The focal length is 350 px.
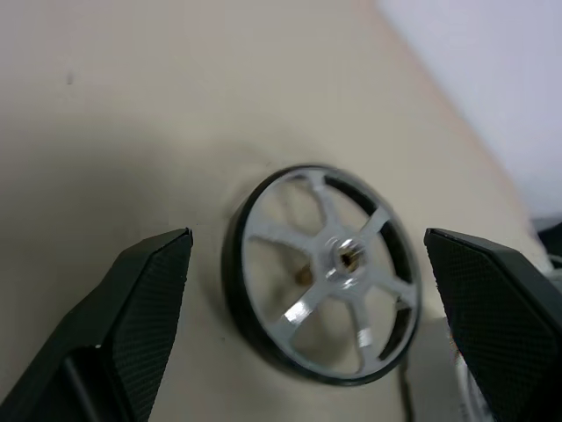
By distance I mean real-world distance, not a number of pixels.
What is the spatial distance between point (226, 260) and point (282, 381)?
0.05 metres

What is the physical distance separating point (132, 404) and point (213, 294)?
0.06m

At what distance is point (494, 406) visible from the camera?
0.230 ft

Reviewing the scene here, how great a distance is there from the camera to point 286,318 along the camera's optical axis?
11.0cm

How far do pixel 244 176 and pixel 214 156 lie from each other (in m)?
0.02

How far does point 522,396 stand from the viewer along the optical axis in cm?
6.3

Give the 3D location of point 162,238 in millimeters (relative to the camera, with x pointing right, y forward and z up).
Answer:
(-30, 88, -7)

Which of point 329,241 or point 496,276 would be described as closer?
point 496,276

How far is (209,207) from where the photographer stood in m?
0.14

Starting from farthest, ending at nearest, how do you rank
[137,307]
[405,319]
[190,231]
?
[405,319], [190,231], [137,307]

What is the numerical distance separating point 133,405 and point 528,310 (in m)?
0.07

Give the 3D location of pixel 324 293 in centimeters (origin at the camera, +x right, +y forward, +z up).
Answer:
(1.5, 11.8, -2.8)

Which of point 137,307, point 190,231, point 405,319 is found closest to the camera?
point 137,307

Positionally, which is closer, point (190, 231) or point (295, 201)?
point (190, 231)

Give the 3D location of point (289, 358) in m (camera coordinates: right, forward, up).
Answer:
(0.003, 0.105, -0.045)

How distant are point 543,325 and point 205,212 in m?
0.11

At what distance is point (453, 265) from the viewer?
0.09 meters

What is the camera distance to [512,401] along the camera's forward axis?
6.5 centimetres

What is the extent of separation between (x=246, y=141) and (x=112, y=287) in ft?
0.38

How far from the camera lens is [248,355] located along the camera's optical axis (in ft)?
0.38

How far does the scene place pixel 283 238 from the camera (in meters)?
0.12

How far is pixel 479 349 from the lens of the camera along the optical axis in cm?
7.5

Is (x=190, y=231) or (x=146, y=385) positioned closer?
(x=146, y=385)
